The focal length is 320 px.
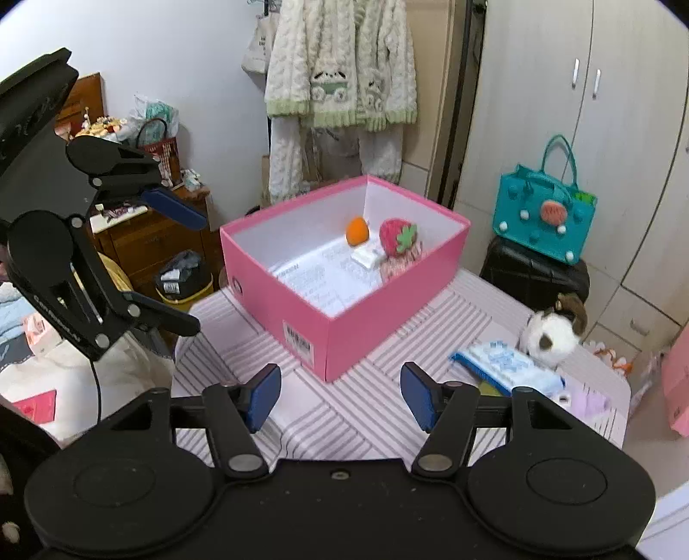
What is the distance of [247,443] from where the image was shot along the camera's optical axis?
0.204ft

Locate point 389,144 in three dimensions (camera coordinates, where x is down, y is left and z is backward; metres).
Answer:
(-0.631, -0.205, -1.195)

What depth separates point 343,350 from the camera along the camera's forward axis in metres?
0.326

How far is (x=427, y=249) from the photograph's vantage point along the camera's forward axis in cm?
50.4

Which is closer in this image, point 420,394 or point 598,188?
point 420,394

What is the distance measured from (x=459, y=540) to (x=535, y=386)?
1.044 feet

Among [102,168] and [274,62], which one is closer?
[102,168]

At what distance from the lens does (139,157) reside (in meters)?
0.195

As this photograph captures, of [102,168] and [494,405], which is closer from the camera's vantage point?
[494,405]

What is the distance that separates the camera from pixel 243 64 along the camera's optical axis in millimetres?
1150

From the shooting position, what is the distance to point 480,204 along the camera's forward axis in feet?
3.429

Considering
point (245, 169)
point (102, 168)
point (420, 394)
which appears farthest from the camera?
point (245, 169)

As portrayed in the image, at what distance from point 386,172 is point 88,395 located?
1299mm

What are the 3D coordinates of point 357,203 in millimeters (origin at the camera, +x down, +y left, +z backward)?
(-166, -33, -549)

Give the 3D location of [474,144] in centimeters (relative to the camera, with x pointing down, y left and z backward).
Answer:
(-52.7, -46.6, -93.9)

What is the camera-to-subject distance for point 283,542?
0.036 meters

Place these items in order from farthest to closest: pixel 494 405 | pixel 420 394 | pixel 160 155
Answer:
pixel 160 155
pixel 420 394
pixel 494 405

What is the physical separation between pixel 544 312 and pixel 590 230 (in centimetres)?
76.4

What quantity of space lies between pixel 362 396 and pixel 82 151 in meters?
0.350

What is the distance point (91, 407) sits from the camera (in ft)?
1.603

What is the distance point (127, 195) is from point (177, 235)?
1035 mm

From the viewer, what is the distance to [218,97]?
3.939ft

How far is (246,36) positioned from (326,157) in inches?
30.12
